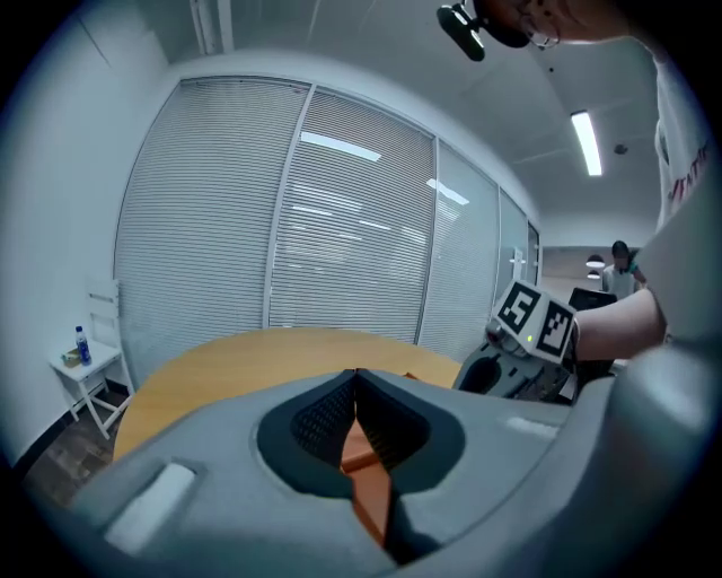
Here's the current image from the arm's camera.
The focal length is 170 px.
**Question:** Which is more close to camera, point (282, 346) or point (425, 206)?
**Answer:** Point (282, 346)

**Question:** Camera-to-point (341, 174) range (meters)?
**Answer:** ~0.950 m

**Question:** please estimate depth for point (264, 173)
I need it in meters.
**Answer:** ~0.791 m

**Question:** How far into the scene is point (392, 216), counting from the camera (meters)?
**Answer:** ~1.111 m

**Question:** Depth-wise, how much farther is point (464, 152) than point (328, 206) (meters)?
**Answer:** ~0.365 m

**Question:** Judging from the image, how far is point (282, 346) from point (425, 206) (meters)?
**Answer:** ~1.331 m

